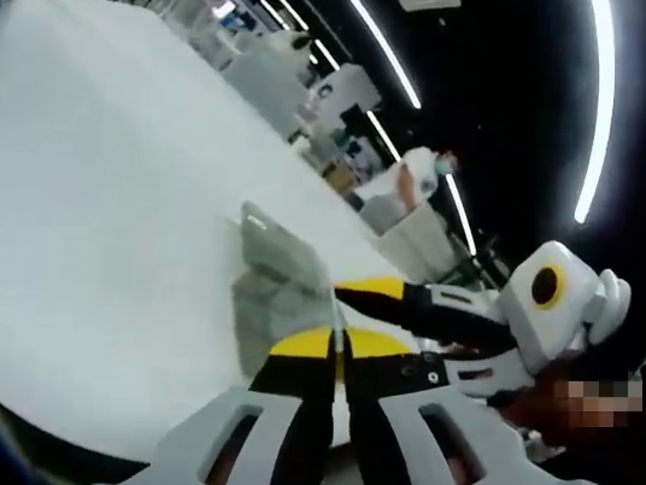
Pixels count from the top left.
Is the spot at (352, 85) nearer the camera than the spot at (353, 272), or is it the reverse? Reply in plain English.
The spot at (353, 272) is closer to the camera.
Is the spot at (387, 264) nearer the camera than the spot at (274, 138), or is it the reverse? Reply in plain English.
The spot at (274, 138) is closer to the camera.
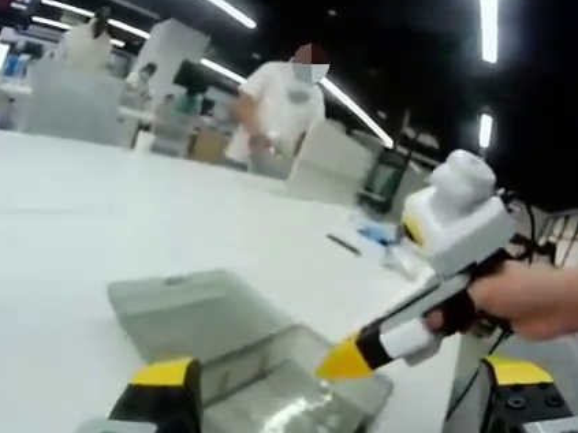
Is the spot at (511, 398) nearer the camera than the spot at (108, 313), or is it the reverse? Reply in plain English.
The spot at (511, 398) is closer to the camera.
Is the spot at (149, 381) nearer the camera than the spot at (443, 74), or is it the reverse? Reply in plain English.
The spot at (149, 381) is closer to the camera.
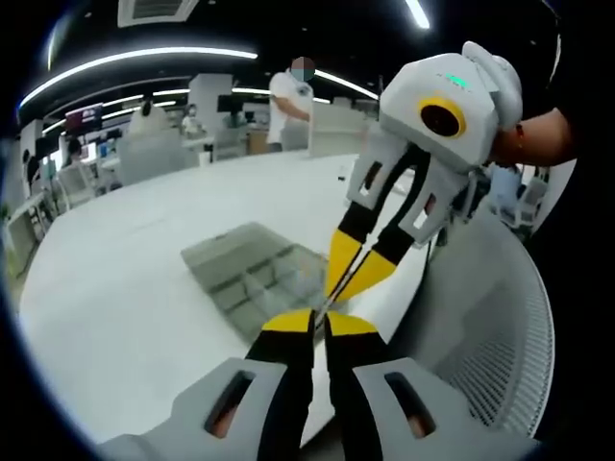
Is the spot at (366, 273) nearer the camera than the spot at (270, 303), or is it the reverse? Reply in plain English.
The spot at (366, 273) is closer to the camera.
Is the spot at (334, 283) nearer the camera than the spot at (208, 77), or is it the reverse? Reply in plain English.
The spot at (334, 283) is closer to the camera.
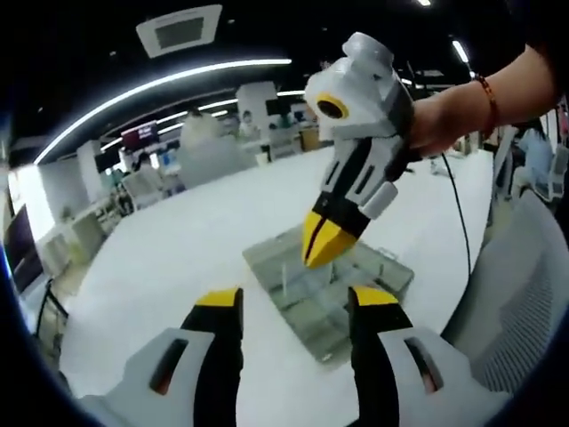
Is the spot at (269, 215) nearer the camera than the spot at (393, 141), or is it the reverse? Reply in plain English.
The spot at (393, 141) is closer to the camera.
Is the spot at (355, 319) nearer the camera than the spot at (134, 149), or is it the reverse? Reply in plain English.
The spot at (355, 319) is closer to the camera.
